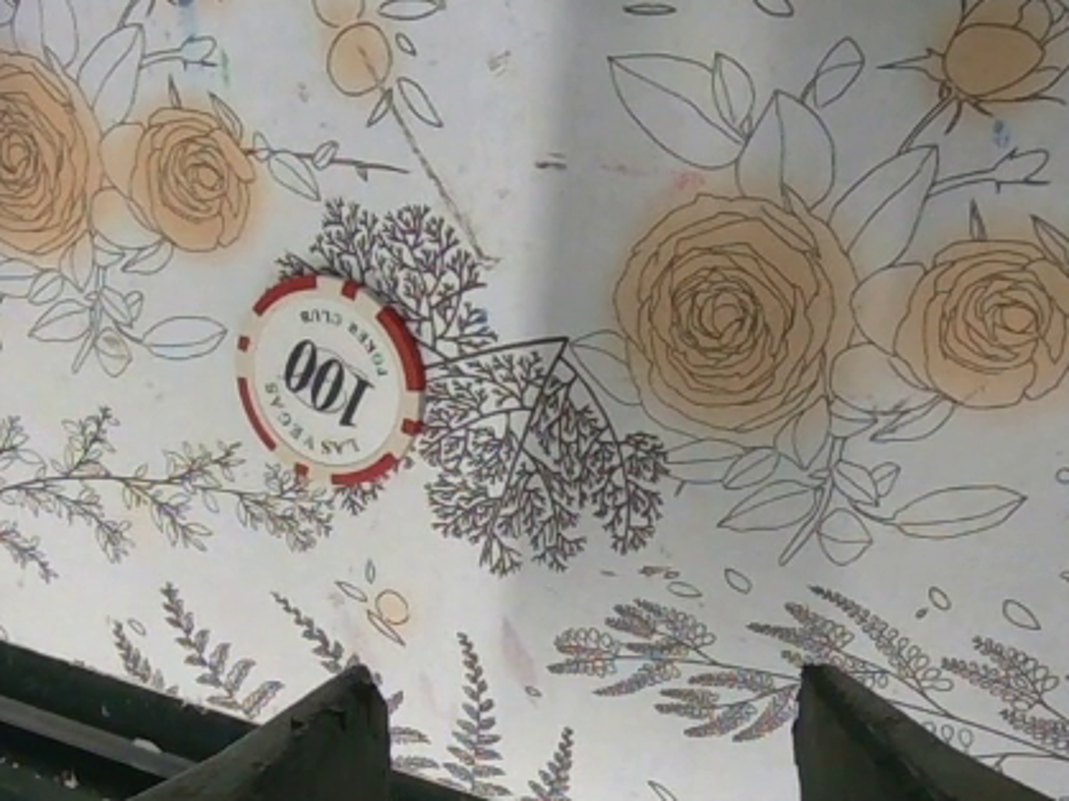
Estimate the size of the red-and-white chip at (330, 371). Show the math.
True size ≈ 3.9 cm
Endpoints: (330, 279), (330, 480)
Apparent size = 480 − 279 = 201 px
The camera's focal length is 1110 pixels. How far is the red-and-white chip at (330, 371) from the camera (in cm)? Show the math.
Distance from the camera = focal length × true size ÷ apparent size = 1110 × 3.9 ÷ 201 = 21.5 cm
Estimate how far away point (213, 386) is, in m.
0.221
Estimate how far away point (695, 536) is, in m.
0.198
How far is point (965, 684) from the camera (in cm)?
19.0
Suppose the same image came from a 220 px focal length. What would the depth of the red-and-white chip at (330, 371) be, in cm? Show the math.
Distance from the camera = focal length × true size ÷ apparent size = 220 × 3.9 ÷ 201 = 4.3 cm
